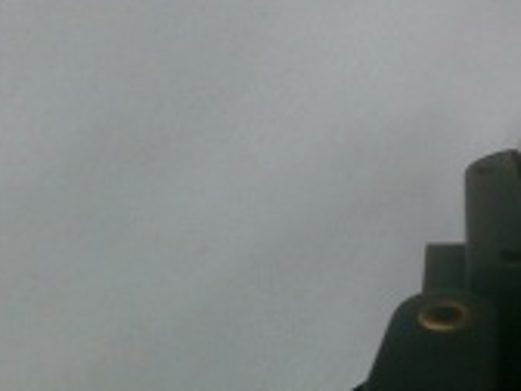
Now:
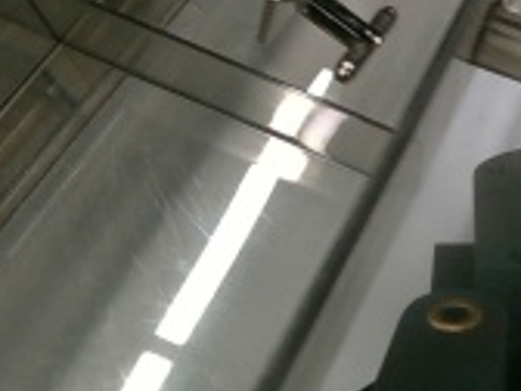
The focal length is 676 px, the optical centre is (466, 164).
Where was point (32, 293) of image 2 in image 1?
out of view
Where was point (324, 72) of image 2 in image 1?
out of view
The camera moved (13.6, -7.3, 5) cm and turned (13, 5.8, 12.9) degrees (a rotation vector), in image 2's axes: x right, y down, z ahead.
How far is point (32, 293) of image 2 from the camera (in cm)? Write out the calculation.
Match in image 1: out of view, so can't triangulate
Estimated depth: about 12.9 cm
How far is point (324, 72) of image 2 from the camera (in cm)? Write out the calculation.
Match in image 1: out of view, so can't triangulate
Estimated depth: about 15.5 cm
